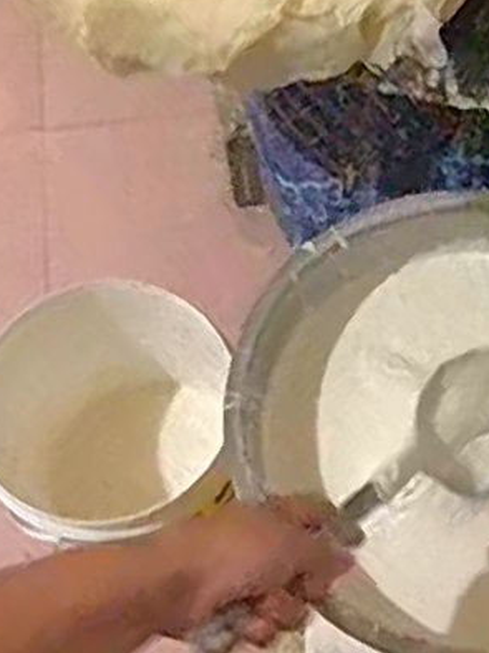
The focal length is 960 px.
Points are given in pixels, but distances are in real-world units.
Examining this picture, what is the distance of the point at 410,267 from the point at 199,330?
21.65 inches

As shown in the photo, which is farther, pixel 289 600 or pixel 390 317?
pixel 390 317

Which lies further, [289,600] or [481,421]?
[481,421]

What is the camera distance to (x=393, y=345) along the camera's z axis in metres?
0.797

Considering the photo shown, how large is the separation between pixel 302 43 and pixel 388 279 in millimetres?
203

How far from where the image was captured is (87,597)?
0.456 metres

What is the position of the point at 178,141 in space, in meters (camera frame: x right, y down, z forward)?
(-0.110, -0.321, 1.779)

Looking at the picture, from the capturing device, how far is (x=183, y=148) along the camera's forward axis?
5.834ft

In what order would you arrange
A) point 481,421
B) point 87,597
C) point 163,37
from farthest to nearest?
point 163,37, point 481,421, point 87,597

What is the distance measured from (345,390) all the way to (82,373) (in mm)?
573

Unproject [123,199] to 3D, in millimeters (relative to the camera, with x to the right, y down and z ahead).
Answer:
(-211, -222, 1816)

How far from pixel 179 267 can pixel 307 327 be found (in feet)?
3.280

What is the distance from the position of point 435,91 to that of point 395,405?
0.250m

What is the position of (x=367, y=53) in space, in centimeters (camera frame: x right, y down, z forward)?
(9.7, -20.9, 76.4)

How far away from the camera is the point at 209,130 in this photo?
175.8 centimetres

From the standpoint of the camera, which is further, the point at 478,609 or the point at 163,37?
the point at 163,37

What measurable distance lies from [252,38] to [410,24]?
0.120 metres

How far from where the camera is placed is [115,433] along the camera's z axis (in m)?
1.345

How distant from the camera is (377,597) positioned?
66.6cm

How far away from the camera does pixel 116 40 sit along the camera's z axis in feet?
2.701

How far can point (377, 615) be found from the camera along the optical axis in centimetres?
66.2

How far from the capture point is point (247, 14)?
2.475ft

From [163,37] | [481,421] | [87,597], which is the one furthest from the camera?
[163,37]
